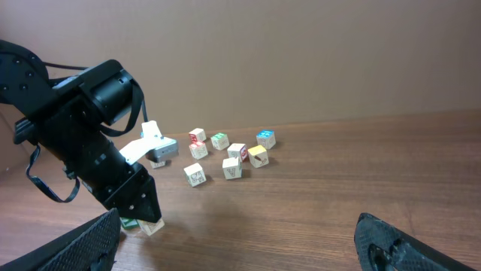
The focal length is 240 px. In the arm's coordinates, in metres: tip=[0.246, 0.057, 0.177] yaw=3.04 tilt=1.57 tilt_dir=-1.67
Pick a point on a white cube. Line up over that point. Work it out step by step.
White cube: at (194, 172)
Going straight down, the gripper lands: below the image
Gap right in the image ≈ -0.120 m
Gap up in the image ≈ 0.315 m
Image right, in the arm's axes = (cos(yaw), sin(yaw)) = (cos(3.04), sin(3.04)) = (-0.995, 0.101)
Image up, in the arm's axes = (-sin(yaw), cos(yaw)) = (-0.101, -0.995)
Move = gap right × image right + gap up × image up = -0.120 × (-0.995, 0.101) + 0.315 × (-0.101, -0.995) = (0.088, -0.326) m
Target = tip + move = (0.246, 0.057) + (0.088, -0.326) = (0.334, -0.269) m
Length of the move = √(0.088² + (-0.326)²) = 0.338 m
Lined up before the move (within 0.02 m)? 0.338 ≥ 0.02, so no
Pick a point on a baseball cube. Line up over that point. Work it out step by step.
Baseball cube: at (258, 153)
Going straight down, the gripper lands: below the image
Gap right in the image ≈ 0.003 m
Gap up in the image ≈ 0.344 m
Image right, in the arm's axes = (cos(yaw), sin(yaw)) = (cos(3.04), sin(3.04)) = (-0.995, 0.101)
Image up, in the arm's axes = (-sin(yaw), cos(yaw)) = (-0.101, -0.995)
Move = gap right × image right + gap up × image up = 0.003 × (-0.995, 0.101) + 0.344 × (-0.101, -0.995) = (-0.038, -0.342) m
Target = tip + move = (0.246, 0.057) + (-0.038, -0.342) = (0.208, -0.285) m
Length of the move = √((-0.038)² + (-0.342)²) = 0.344 m
Lined up before the move (within 0.02 m)? 0.344 ≥ 0.02, so no
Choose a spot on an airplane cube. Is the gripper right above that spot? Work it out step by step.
Airplane cube: at (237, 149)
Going straight down, the gripper lands: below the image
Gap right in the image ≈ -0.037 m
Gap up in the image ≈ 0.372 m
Image right, in the arm's axes = (cos(yaw), sin(yaw)) = (cos(3.04), sin(3.04)) = (-0.995, 0.101)
Image up, in the arm's axes = (-sin(yaw), cos(yaw)) = (-0.101, -0.995)
Move = gap right × image right + gap up × image up = -0.037 × (-0.995, 0.101) + 0.372 × (-0.101, -0.995) = (-0.001, -0.374) m
Target = tip + move = (0.246, 0.057) + (-0.001, -0.374) = (0.245, -0.317) m
Length of the move = √((-0.001)² + (-0.374)²) = 0.374 m
Lined up (within 0.02 m)? 0.374 ≥ 0.02, so no
